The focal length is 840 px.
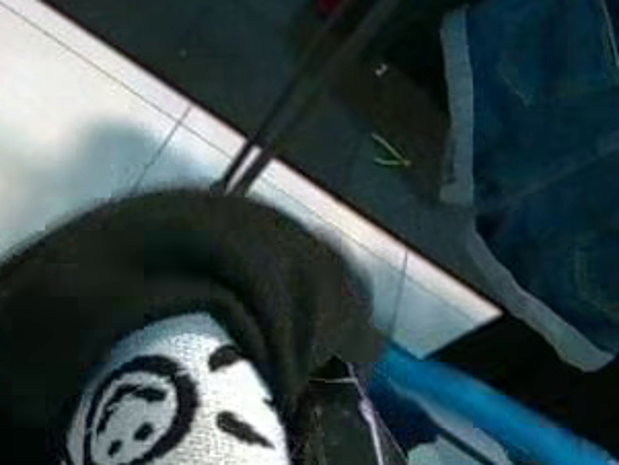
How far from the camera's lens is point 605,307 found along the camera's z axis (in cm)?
79.3

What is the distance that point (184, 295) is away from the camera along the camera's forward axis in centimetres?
8.8

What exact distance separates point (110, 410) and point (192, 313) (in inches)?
0.57

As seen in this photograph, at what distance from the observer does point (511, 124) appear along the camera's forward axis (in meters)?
0.831

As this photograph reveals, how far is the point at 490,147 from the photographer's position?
844 mm

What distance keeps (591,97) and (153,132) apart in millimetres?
814

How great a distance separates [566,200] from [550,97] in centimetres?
9.7

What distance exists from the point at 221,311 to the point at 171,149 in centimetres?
135.2

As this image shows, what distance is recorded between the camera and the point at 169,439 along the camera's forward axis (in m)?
0.072

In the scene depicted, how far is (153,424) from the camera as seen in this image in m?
0.074

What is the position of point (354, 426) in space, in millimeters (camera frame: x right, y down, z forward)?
(4, 19, 83)

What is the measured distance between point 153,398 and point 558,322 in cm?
78.1

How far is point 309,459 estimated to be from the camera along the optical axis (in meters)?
0.079

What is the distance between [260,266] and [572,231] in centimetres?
74.7

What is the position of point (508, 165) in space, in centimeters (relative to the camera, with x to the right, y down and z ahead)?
(19.0, -6.4, 83.3)

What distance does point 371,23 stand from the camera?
0.746 metres

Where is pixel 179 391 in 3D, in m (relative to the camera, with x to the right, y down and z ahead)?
(-0.012, 0.015, 0.076)

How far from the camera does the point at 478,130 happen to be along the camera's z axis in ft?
2.798
